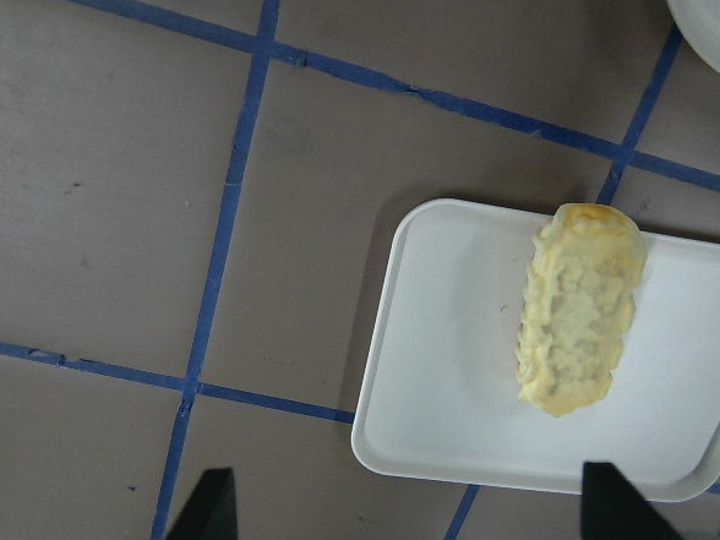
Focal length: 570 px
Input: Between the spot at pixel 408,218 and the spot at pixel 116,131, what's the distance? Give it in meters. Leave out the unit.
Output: 0.185
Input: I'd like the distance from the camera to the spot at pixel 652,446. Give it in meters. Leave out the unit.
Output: 0.451
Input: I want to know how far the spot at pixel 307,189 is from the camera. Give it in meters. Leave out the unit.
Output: 0.361
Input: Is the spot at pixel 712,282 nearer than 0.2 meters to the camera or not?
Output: no
